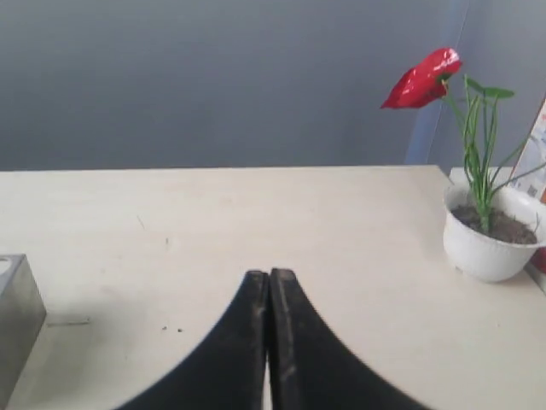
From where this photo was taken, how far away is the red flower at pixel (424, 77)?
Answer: 64 cm.
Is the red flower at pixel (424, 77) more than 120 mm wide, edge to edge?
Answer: Nope.
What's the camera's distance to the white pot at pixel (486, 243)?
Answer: 48 cm.
